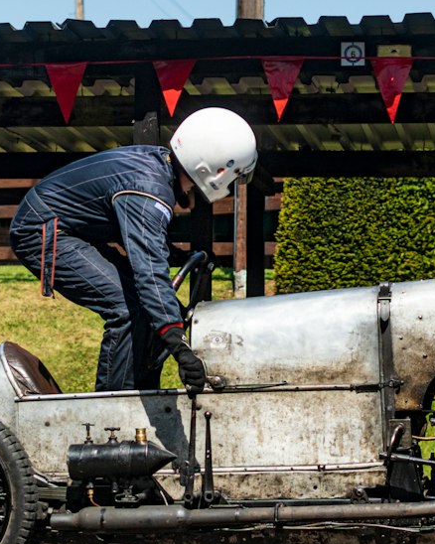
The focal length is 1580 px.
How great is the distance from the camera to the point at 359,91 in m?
9.69

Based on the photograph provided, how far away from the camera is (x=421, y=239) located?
18095 mm

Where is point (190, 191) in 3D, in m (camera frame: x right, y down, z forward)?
(-0.13, -0.37, 7.24)

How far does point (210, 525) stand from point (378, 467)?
2.39 feet

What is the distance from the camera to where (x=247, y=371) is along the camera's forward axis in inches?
261

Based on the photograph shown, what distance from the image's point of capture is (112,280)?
7.04 m

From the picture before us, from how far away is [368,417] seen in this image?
653 centimetres

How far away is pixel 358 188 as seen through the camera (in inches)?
714

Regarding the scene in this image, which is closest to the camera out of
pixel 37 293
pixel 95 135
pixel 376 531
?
pixel 376 531

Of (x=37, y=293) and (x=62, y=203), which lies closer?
(x=62, y=203)

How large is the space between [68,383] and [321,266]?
3.34 meters

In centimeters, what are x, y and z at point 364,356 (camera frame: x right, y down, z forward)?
(61, 35, 654)

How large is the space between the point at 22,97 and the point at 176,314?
12.8 ft

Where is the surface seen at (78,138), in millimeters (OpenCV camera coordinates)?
(-1040, -1003, 11856)

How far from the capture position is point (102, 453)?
21.7 feet

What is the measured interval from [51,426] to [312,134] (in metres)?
4.98

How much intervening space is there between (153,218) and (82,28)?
8.27 feet

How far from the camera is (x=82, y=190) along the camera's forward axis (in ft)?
23.2

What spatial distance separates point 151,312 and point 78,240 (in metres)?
0.73

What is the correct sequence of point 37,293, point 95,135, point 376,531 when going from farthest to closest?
point 37,293, point 95,135, point 376,531

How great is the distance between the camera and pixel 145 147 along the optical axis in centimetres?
717

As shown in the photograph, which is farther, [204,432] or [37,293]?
[37,293]

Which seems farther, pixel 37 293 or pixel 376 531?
pixel 37 293
